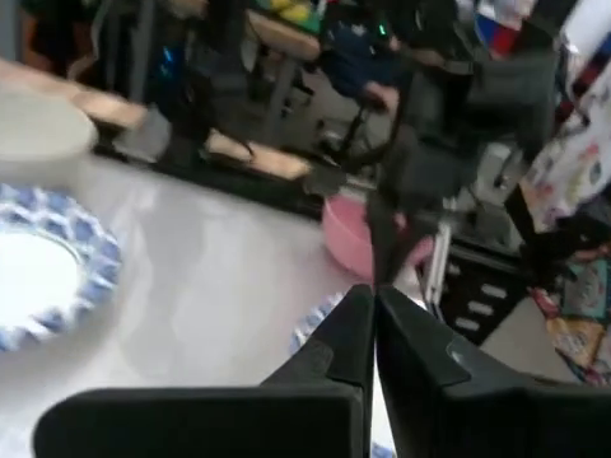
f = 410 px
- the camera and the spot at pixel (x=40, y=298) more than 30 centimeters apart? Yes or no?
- yes
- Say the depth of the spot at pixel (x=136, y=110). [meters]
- about 0.685 meters
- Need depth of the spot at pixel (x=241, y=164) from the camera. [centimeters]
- about 62.2 centimeters
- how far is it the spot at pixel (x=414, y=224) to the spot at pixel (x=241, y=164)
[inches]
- about 13.2 inches
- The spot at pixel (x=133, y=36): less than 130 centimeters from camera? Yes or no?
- no
